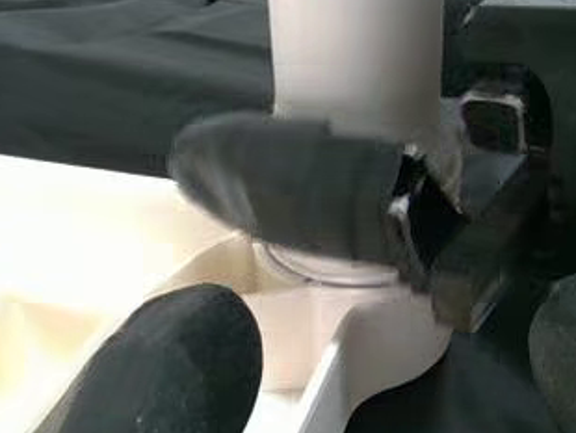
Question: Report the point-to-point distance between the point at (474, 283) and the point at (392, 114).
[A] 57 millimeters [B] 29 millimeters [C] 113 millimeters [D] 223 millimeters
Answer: A

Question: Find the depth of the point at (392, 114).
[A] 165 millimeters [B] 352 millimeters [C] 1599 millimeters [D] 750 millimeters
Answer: A

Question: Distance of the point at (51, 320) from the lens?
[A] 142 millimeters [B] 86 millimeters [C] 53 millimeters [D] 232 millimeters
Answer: D

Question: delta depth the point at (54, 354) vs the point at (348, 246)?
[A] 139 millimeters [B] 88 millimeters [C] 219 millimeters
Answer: B

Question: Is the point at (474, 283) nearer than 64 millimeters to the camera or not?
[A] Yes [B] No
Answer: B

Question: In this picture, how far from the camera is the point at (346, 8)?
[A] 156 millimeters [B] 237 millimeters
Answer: A

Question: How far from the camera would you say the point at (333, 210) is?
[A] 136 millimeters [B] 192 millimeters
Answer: A

